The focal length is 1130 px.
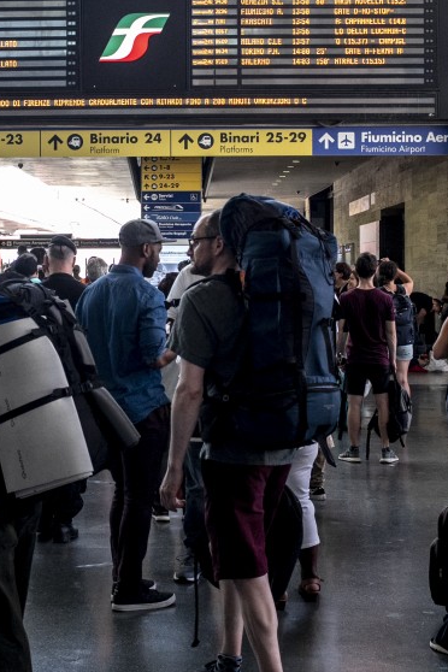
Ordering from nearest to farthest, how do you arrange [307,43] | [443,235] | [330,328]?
[330,328] → [307,43] → [443,235]

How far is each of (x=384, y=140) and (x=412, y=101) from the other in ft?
1.71

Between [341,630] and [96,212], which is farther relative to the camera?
[96,212]

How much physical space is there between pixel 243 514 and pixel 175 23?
950 centimetres

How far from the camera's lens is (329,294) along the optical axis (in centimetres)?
398

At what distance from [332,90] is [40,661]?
9116 mm

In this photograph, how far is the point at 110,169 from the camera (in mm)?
19952

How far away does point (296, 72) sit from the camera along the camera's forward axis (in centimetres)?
1251

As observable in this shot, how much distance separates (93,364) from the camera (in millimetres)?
4028

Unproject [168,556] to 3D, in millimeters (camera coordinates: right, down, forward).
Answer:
(-320, 1251, 6483)

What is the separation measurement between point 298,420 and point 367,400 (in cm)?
1058

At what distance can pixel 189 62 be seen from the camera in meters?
12.5

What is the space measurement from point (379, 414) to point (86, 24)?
570cm

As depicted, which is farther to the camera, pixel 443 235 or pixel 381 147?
pixel 443 235

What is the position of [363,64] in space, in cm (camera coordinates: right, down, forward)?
(154, -300, 1251)

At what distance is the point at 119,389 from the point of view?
5.48 m

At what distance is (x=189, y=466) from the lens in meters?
5.37

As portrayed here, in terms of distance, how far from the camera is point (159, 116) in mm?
12634

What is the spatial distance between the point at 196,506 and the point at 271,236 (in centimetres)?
170

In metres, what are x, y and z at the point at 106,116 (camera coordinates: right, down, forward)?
(-1.33, -2.49, 12.73)

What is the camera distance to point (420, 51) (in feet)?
41.1

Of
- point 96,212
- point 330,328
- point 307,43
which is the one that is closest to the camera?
point 330,328
